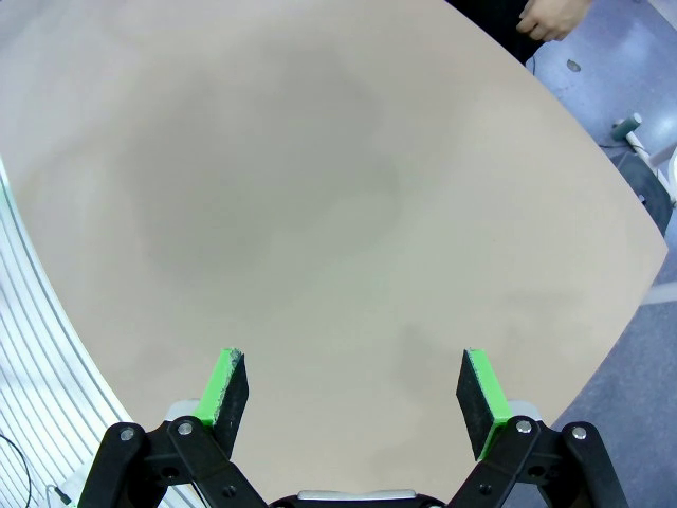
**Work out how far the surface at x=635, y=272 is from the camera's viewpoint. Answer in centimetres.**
35.9 centimetres

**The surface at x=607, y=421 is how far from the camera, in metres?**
1.197 metres

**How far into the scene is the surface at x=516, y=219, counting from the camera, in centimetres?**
36.4 centimetres

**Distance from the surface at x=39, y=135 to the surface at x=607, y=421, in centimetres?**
188.4 centimetres

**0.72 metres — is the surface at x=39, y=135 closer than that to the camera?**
yes

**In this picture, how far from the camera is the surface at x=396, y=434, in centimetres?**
32.7 centimetres

